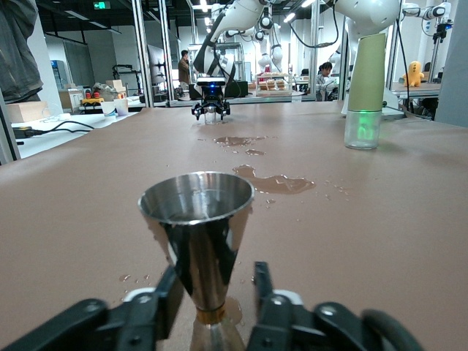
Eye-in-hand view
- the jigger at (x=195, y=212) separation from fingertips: 6.5 centimetres
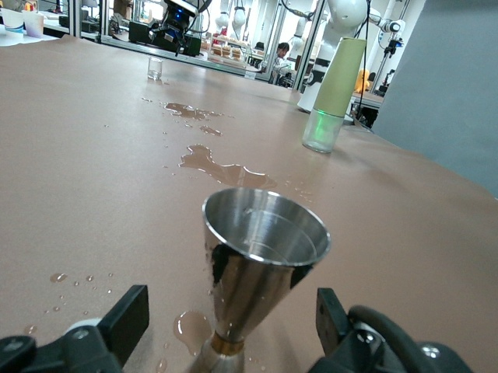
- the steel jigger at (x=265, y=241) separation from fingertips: 5.8 centimetres
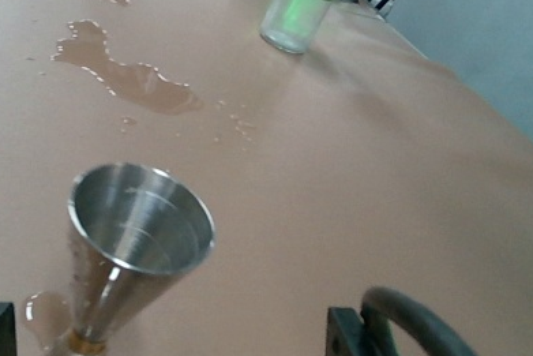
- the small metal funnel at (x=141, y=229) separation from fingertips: 3.6 centimetres
